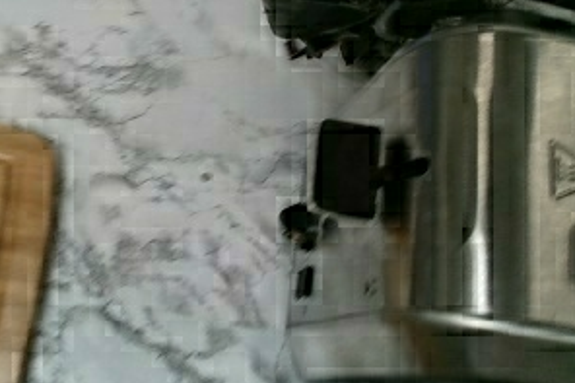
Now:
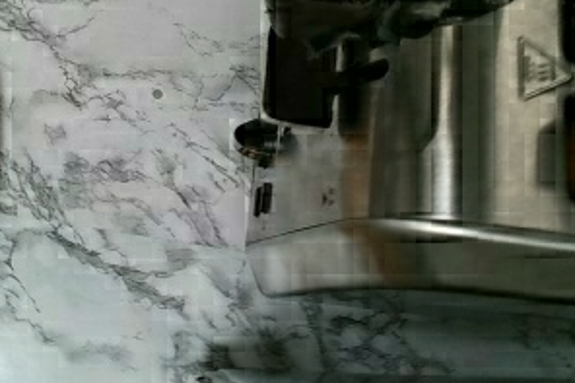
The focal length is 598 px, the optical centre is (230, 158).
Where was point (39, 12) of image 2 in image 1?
[103, 101]
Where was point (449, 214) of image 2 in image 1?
[486, 308]
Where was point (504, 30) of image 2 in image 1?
[535, 134]
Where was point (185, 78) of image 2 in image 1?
[232, 162]
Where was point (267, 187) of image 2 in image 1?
[309, 272]
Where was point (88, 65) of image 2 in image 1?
[144, 149]
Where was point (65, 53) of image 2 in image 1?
[124, 138]
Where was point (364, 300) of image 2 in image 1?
out of view
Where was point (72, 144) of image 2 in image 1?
[125, 224]
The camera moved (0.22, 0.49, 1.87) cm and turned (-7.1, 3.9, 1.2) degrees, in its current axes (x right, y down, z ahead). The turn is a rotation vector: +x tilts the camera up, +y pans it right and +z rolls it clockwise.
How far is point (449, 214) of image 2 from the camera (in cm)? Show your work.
Match in image 1: (486, 308)
Lens distortion: small
Corrected for the turn = (486, 308) rotated by (7.1, -3.9, -1.2) degrees = (436, 224)
Shift in x = 436 − 449 = -13 px
Pixels from centre = 436 − 230 = 206 px
Depth = (focal length × move right − pixels from centre × move ahead) / shift = (598 × 0.22 − 206 × 1.87) / (-13) = (131.56 − 385.22) / (-13) = -253.66 / (-13) = 19.5 cm
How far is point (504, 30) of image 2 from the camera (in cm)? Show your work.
Match in image 1: (535, 134)
Lens distortion: small
Corrected for the turn = (535, 134) rotated by (7.1, -3.9, -1.2) degrees = (488, 55)
Shift in y = 55 − 30 = 25 px
Pixels from centre = 55 − 158 = -103 px
Depth = (focal length × move down − pixels from centre × move ahead) / shift = (598 × 0.49 − (-103) × 1.87) / 25 = (293.02 − (-192.61)) / 25 = 485.63 / 25 = 19.4 cm
